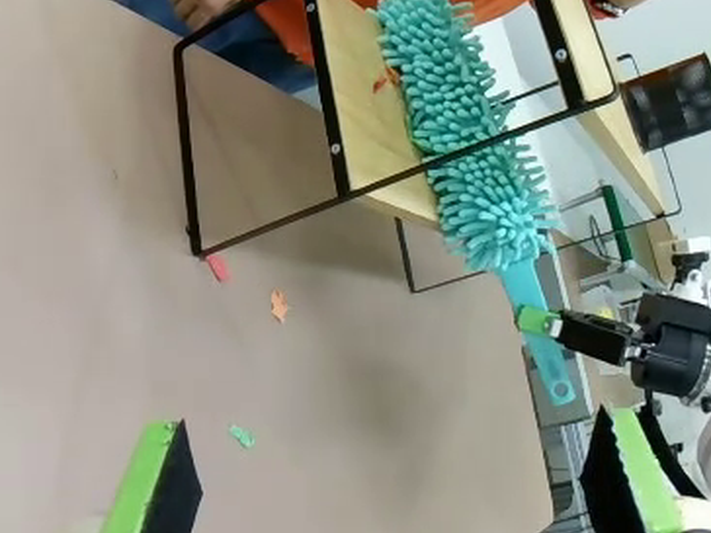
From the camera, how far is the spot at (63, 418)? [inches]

~16.1 inches

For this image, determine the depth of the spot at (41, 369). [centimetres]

~40.7 centimetres

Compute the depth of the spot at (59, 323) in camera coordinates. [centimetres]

~42.9 centimetres

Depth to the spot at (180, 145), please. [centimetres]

~58.9 centimetres

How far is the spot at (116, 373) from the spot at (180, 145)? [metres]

~0.221 metres

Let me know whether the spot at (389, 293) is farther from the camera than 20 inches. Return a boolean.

true

